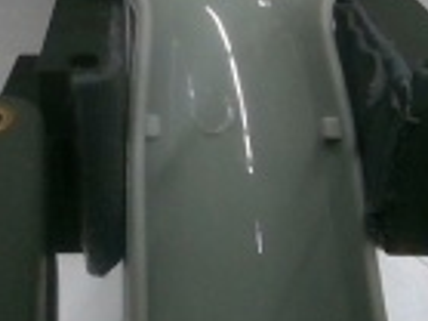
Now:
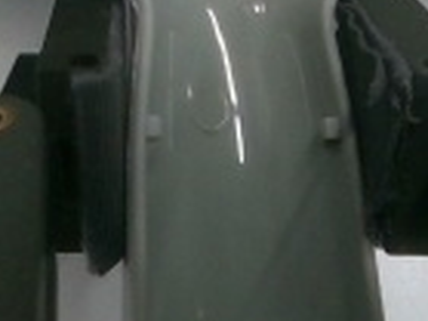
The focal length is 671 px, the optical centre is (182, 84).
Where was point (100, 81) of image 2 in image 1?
on the gripper
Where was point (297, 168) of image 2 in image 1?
moved
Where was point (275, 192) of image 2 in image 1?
moved
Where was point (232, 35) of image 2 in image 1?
moved
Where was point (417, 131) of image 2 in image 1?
on the gripper
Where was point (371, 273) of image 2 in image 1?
on the gripper
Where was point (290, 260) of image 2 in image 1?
moved
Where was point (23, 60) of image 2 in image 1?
on the gripper
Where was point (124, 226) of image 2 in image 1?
on the gripper
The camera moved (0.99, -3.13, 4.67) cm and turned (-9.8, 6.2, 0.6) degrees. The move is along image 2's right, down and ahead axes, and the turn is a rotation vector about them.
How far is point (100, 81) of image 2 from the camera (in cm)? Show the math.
Same point in image 1: it moves with the camera, so can't triangulate
Depth by eye ~ 7.8 cm
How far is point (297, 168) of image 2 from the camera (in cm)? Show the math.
Same point in image 1: it moved, so can't triangulate
Depth by eye ~ 8.8 cm
